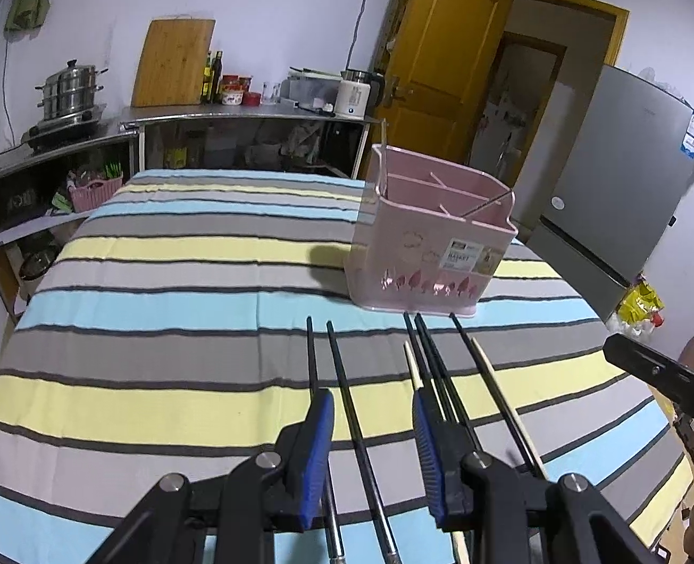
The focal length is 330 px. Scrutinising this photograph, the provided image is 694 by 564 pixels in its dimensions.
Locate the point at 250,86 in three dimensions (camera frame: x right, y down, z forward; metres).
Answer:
(-0.496, -0.991, 1.390)

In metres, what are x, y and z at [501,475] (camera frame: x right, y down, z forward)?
(0.037, 0.046, 0.063)

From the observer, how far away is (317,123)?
5.146 feet

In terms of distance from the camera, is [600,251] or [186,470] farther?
[600,251]

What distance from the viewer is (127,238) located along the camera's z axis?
327 millimetres

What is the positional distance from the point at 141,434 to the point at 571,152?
1446 millimetres

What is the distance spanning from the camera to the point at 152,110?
103.6 centimetres

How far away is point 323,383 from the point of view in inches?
9.32

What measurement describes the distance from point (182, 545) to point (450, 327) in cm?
30.8

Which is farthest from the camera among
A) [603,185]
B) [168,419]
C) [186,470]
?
[603,185]

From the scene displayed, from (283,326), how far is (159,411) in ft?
0.41

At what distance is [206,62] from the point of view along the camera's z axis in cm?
116.8

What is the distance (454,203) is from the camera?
31.2 centimetres

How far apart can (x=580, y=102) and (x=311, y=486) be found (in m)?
3.28

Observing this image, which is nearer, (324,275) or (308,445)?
(308,445)

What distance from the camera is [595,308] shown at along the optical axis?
102.6cm

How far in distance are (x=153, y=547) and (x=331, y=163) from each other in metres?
1.85

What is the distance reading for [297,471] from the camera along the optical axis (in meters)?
0.07

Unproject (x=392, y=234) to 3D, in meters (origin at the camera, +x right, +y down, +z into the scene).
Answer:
(0.039, -0.041, 0.280)

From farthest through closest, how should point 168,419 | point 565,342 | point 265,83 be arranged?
1. point 265,83
2. point 565,342
3. point 168,419

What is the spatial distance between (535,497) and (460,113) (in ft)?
7.29

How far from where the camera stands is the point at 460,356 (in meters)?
0.29

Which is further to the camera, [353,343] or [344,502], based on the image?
[353,343]
